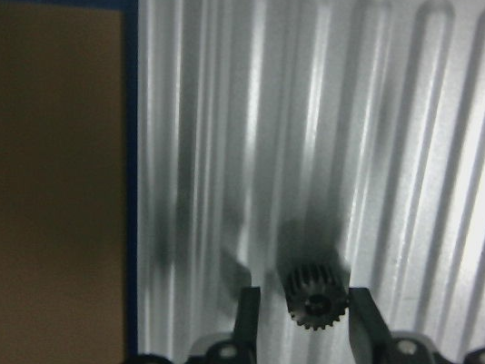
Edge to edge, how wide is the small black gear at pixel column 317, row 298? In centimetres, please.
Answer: 2.1 cm
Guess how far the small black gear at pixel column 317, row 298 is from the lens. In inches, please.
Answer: 6.0 in
